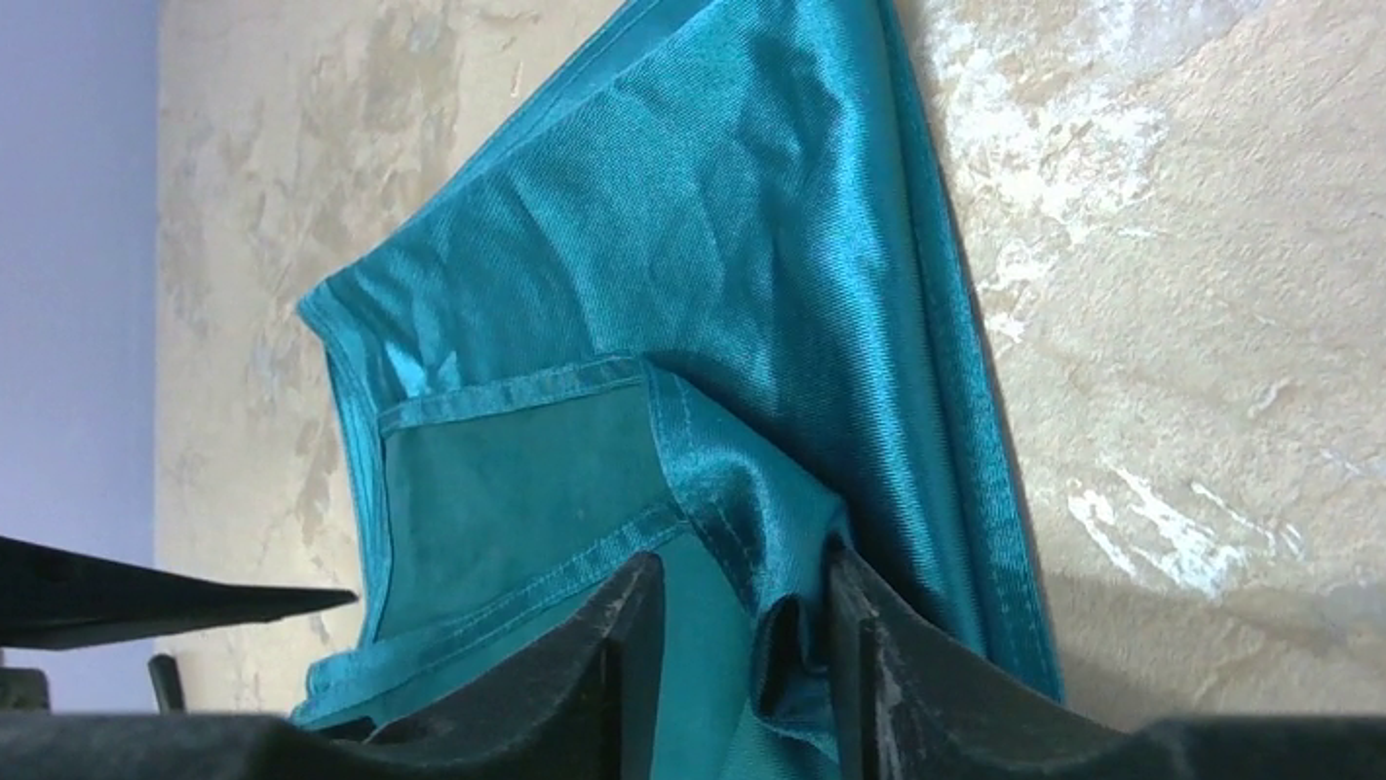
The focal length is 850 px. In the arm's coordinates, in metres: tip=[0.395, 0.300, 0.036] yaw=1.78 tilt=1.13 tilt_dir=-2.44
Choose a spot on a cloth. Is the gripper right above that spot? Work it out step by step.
Cloth: pixel (654, 350)
Spot straight below the gripper: (750, 568)
Error right in the picture ≈ -0.041 m
Error up in the picture ≈ 0.046 m
Picture right, in the arm's axes = (cos(yaw), sin(yaw)) = (cos(1.78), sin(1.78)) = (-0.208, 0.978)
Picture up, in the arm's axes = (-sin(yaw), cos(yaw)) = (-0.978, -0.208)
Move = error right × picture right + error up × picture up = -0.041 × (-0.208, 0.978) + 0.046 × (-0.978, -0.208) = (-0.036, -0.050) m
Target = tip + move = (0.395, 0.300) + (-0.036, -0.050) = (0.359, 0.250) m
Distance to move = √((-0.036)² + (-0.050)²) = 0.062 m
Lined up (within 0.02 m)? 0.062 ≥ 0.02, so no
